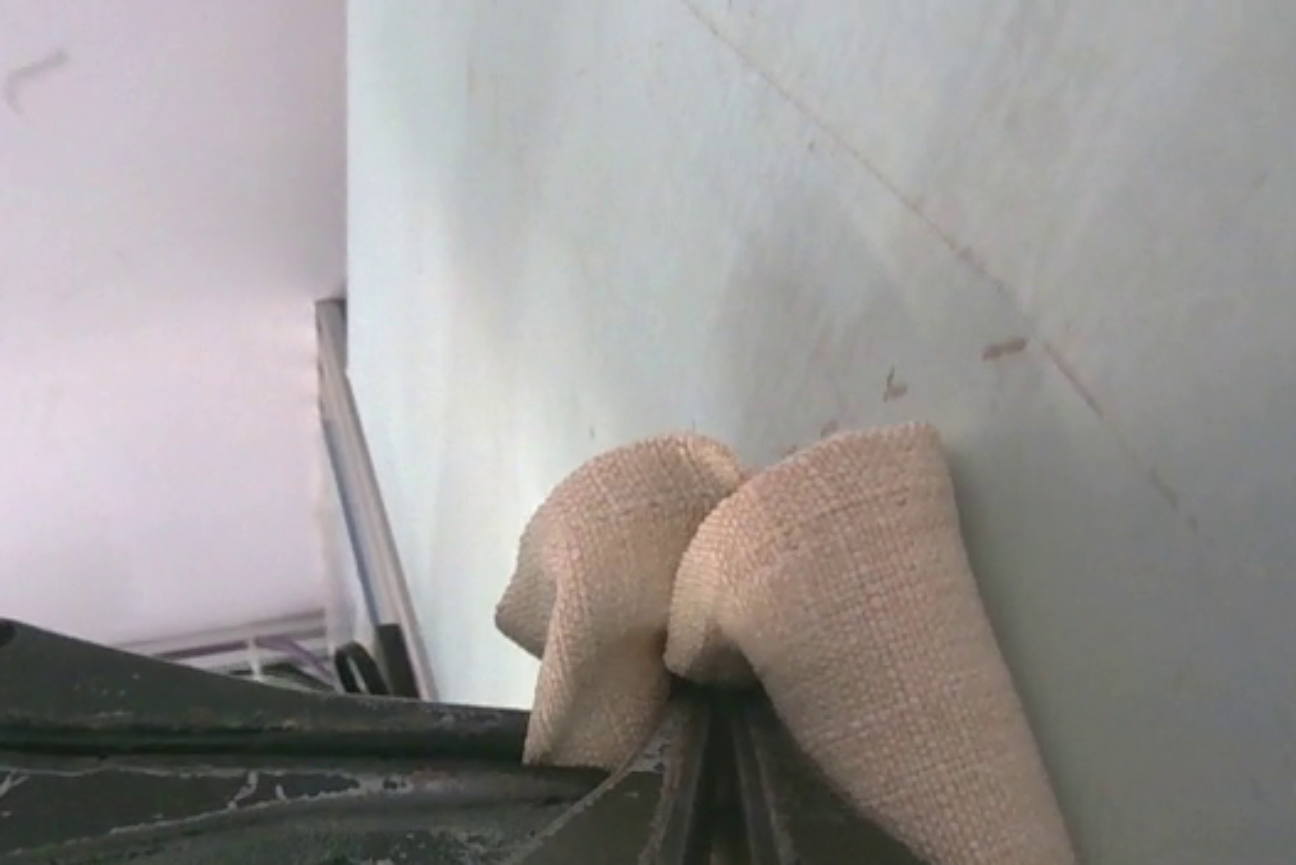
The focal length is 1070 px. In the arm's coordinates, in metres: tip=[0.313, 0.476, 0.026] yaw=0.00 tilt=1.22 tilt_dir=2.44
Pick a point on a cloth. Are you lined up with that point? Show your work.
Cloth: pixel (777, 580)
Going straight down, the gripper lands at: (719, 702)
Offset right in the picture ≈ 0.030 m
Offset up in the picture ≈ 0.025 m
Picture right, in the arm's axes = (cos(yaw), sin(yaw)) = (cos(0.00), sin(0.00)) = (1.000, 0.000)
Picture up, in the arm's axes = (-sin(yaw), cos(yaw)) = (0.000, 1.000)
Move = offset right × picture right + offset up × picture up = 0.030 × (1.000, 0.000) + 0.025 × (0.000, 1.000) = (0.030, 0.025) m
Target = tip + move = (0.313, 0.476) + (0.030, 0.025) = (0.343, 0.501) m
Length of the move = √(0.030² + 0.025²) = 0.039 m
Lined up (within 0.02 m)? 0.039 ≥ 0.02, so no
